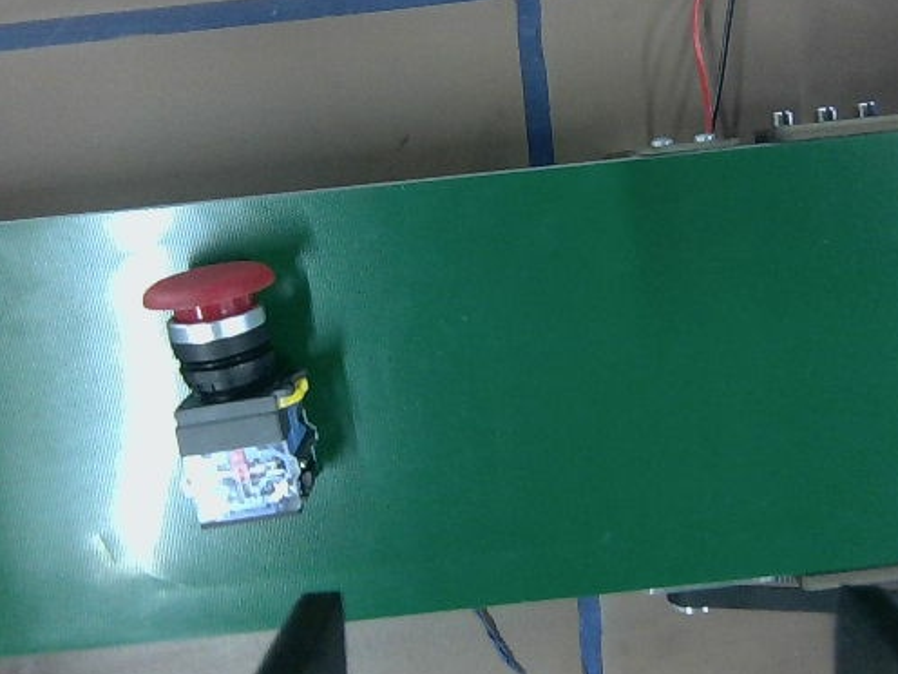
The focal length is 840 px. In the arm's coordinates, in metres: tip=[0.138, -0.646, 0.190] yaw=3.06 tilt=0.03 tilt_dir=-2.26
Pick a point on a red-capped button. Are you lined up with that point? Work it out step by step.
Red-capped button: pixel (203, 294)
Spot straight below the gripper: (552, 444)
Gap right in the picture ≈ -0.107 m
Gap up in the picture ≈ 0.056 m
Picture right, in the arm's axes = (cos(yaw), sin(yaw)) = (cos(3.06), sin(3.06)) = (-0.997, 0.082)
Picture up, in the arm's axes = (-sin(yaw), cos(yaw)) = (-0.082, -0.997)
Move = gap right * picture right + gap up * picture up = -0.107 * (-0.997, 0.082) + 0.056 * (-0.082, -0.997) = (0.102, -0.065) m
Goal = tip + move = (0.138, -0.646) + (0.102, -0.065) = (0.240, -0.711) m
Length of the move = sqrt(0.102^2 + (-0.065)^2) = 0.121 m
Lined up (within 0.02 m)? 0.121 >= 0.02, so no
